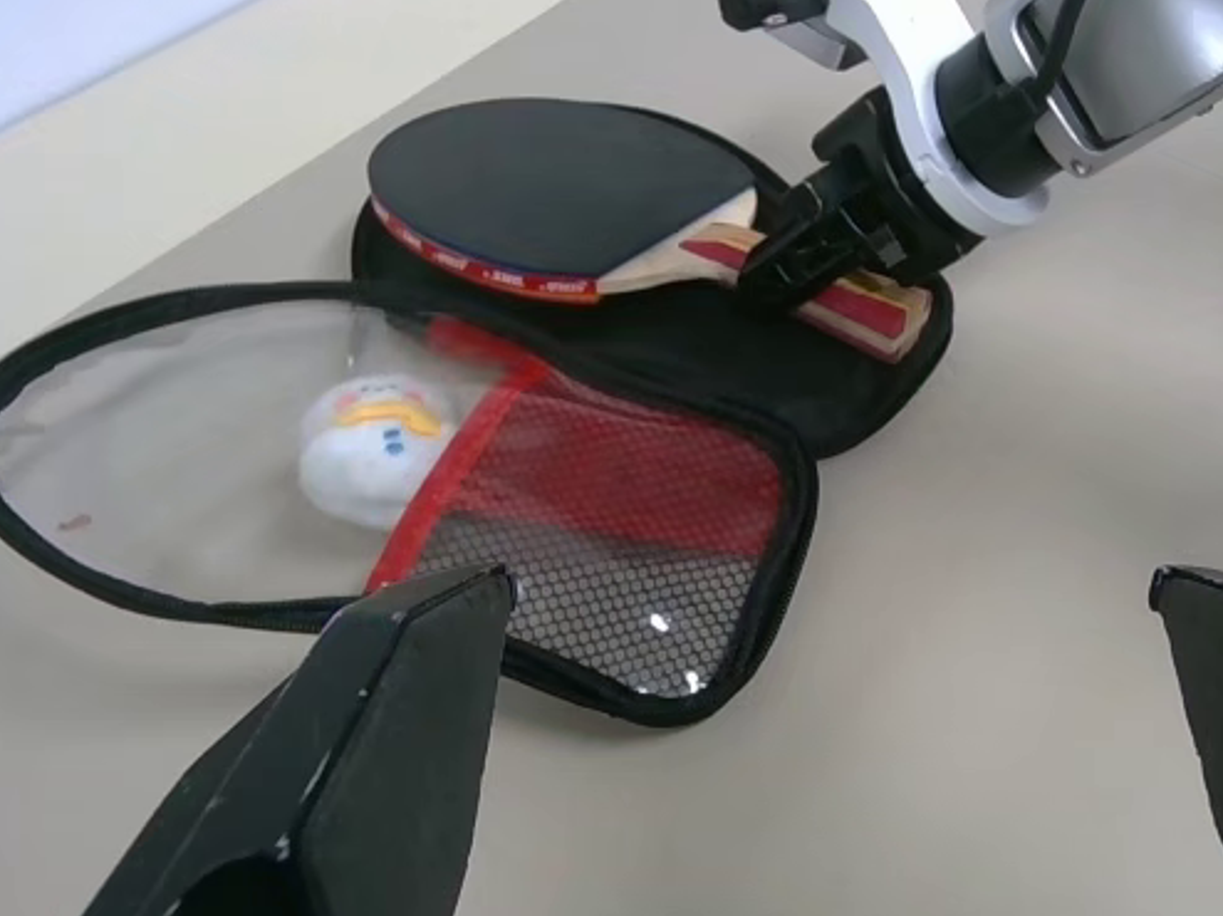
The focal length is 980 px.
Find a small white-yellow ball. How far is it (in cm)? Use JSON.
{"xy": [372, 444], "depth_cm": 31.0}
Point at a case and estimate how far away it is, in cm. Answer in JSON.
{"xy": [615, 526], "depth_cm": 29.2}
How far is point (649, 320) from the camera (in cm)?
36.3
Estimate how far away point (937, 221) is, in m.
0.300
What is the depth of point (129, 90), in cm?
53.6
